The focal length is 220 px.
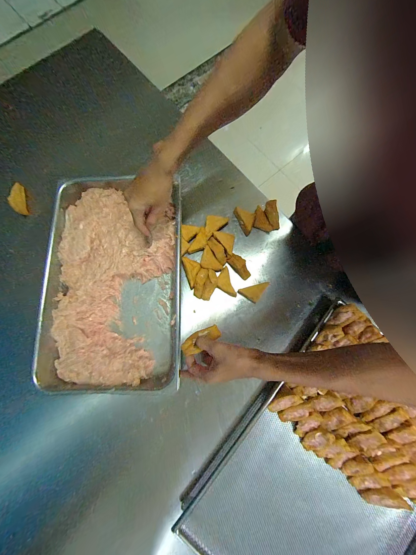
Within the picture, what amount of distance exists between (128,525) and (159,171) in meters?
1.396

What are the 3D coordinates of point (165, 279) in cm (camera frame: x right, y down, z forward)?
(-11.1, 0.5, 57.7)

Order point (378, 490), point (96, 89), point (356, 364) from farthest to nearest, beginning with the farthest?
point (96, 89) → point (378, 490) → point (356, 364)

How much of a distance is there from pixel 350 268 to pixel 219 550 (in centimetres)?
70.0

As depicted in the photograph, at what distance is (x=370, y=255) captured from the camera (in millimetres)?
492

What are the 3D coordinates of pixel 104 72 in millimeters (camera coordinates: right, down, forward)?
(-246, -489, 520)

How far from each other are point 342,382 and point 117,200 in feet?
2.076

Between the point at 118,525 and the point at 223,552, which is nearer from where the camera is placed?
the point at 223,552

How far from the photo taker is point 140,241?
0.560 m

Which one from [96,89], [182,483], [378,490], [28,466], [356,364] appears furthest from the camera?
[182,483]

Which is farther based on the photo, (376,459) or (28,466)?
(28,466)

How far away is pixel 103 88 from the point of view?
1.815ft

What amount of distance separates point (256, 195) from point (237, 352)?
1.542 feet

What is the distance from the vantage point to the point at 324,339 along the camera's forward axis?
1.722 ft

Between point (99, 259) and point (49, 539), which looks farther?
point (49, 539)

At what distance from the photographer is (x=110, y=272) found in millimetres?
551

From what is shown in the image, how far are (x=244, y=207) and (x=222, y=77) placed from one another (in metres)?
0.344

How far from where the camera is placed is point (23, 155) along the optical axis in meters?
0.661

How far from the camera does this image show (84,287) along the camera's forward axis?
549 millimetres

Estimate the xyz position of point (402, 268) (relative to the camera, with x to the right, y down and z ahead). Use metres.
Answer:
(0.402, -0.018, 0.451)

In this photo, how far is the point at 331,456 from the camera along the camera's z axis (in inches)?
19.42

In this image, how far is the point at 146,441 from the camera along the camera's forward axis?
1208 millimetres

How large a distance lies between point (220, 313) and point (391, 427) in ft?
1.515
